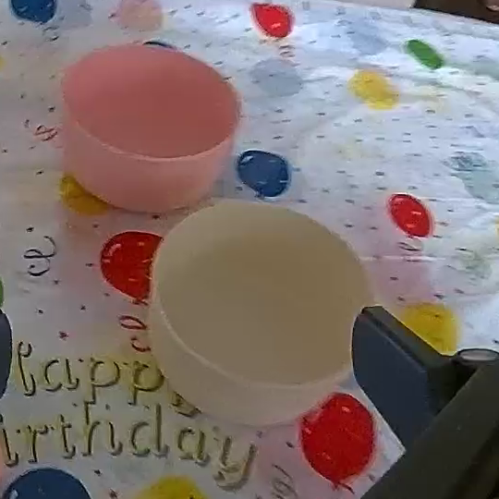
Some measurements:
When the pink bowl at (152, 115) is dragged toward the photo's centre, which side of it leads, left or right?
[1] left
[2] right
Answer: 2
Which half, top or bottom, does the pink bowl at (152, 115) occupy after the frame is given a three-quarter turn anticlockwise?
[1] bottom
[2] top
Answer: 2
